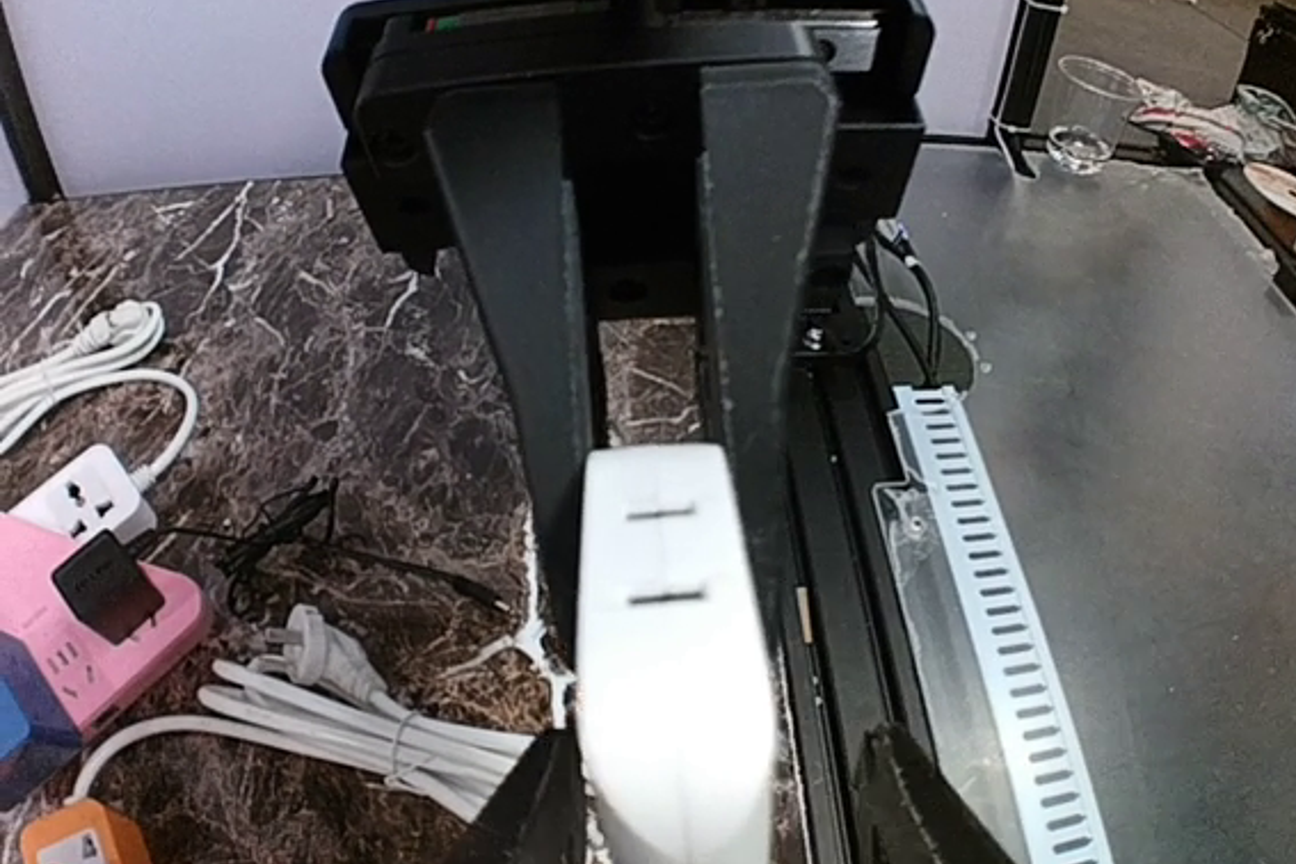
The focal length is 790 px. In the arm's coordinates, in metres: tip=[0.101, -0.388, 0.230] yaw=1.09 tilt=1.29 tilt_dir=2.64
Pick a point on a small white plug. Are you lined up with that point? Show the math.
Small white plug: pixel (323, 654)
Spot straight below the gripper: (730, 764)
Error right in the picture ≈ -0.153 m
Error up in the picture ≈ 0.096 m
Picture right, in the arm's axes = (cos(yaw), sin(yaw)) = (cos(1.09), sin(1.09)) = (0.462, 0.887)
Picture up, in the arm's axes = (-sin(yaw), cos(yaw)) = (-0.887, 0.462)
Move = error right · picture right + error up · picture up = -0.153 · (0.462, 0.887) + 0.096 · (-0.887, 0.462) = (-0.156, -0.091) m
Goal = tip + move = (0.101, -0.388) + (-0.156, -0.091) = (-0.055, -0.479) m
Length of the move = √((-0.156)² + (-0.091)²) = 0.181 m
Lined up (within 0.02 m)? 0.181 ≥ 0.02, so no
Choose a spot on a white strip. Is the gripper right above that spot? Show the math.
White strip: pixel (1054, 792)
Spot straight below the gripper: (730, 764)
Error right in the picture ≈ 0.155 m
Error up in the picture ≈ 0.054 m (as if seen from straight overhead; perspective puts the point's pixel below the landing spot)
Picture right, in the arm's axes = (cos(yaw), sin(yaw)) = (cos(1.09), sin(1.09)) = (0.462, 0.887)
Picture up, in the arm's axes = (-sin(yaw), cos(yaw)) = (-0.887, 0.462)
Move = error right · picture right + error up · picture up = 0.155 · (0.462, 0.887) + 0.054 · (-0.887, 0.462) = (0.024, 0.162) m
Goal = tip + move = (0.101, -0.388) + (0.024, 0.162) = (0.125, -0.226) m
Length of the move = √(0.024² + 0.162²) = 0.164 m
Lined up (within 0.02 m)? 0.164 ≥ 0.02, so no
